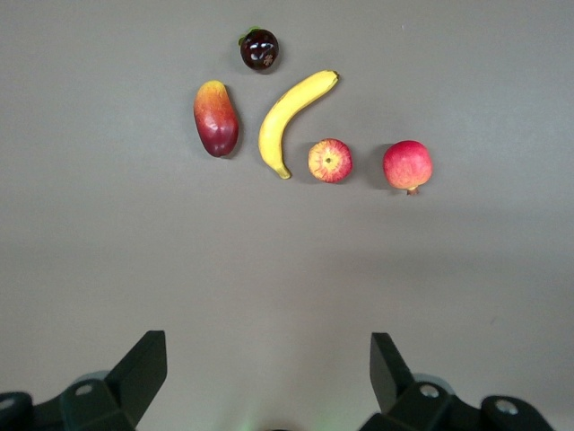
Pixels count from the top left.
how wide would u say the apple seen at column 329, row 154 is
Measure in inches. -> 2.7
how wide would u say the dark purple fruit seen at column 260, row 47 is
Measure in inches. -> 2.3
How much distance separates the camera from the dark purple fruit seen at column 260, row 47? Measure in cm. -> 53.4
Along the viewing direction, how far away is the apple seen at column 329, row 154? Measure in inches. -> 21.4
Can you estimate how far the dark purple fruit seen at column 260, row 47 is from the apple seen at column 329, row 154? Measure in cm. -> 19.7
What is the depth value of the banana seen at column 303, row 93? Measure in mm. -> 554
